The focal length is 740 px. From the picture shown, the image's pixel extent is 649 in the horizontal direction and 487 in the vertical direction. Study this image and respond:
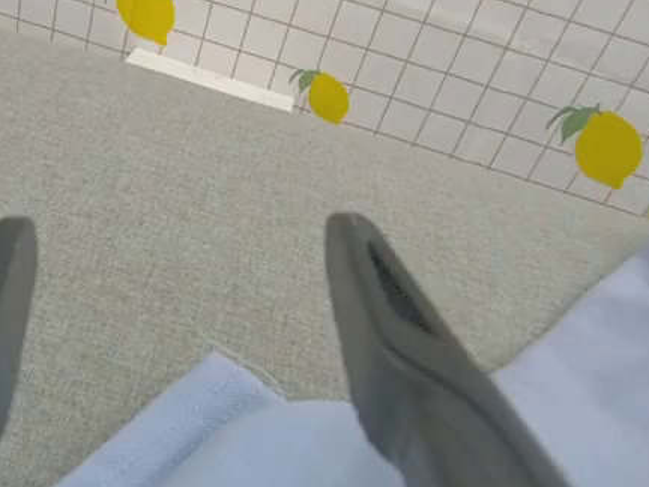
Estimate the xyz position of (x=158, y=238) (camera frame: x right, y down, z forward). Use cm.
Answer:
(-6.5, -0.2, 28.2)

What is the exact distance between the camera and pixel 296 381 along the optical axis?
25.0cm

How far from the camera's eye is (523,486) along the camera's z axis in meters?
0.072

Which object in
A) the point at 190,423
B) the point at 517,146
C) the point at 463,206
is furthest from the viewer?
the point at 517,146

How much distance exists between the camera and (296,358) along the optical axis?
257 millimetres

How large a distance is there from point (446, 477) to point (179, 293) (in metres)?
0.197

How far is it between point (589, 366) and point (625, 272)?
84mm

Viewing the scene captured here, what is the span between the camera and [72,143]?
319mm

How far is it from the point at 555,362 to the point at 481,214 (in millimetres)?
119

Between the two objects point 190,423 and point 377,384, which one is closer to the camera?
point 377,384

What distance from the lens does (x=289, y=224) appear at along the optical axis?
318mm

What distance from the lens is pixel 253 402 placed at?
0.220m

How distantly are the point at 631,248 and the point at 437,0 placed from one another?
1.767 ft

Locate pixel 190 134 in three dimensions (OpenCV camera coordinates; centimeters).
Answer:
(-6.6, -5.5, 35.9)

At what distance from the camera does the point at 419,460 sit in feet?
0.260

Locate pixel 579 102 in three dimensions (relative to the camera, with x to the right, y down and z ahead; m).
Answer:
(0.293, -0.169, 0.935)

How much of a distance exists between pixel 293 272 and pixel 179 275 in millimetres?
47

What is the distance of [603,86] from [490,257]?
25.56 inches

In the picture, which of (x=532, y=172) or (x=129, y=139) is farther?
(x=532, y=172)

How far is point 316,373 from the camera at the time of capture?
25.5cm

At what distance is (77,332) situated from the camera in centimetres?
23.1

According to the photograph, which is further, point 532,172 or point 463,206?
point 532,172

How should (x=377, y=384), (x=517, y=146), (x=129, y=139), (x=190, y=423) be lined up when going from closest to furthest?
(x=377, y=384) < (x=190, y=423) < (x=129, y=139) < (x=517, y=146)
